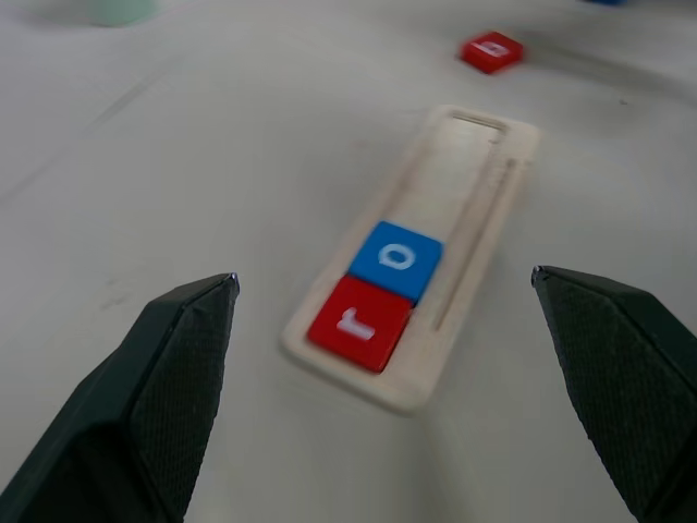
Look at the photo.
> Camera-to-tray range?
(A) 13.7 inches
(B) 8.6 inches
B
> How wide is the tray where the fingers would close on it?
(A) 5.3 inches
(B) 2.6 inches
B
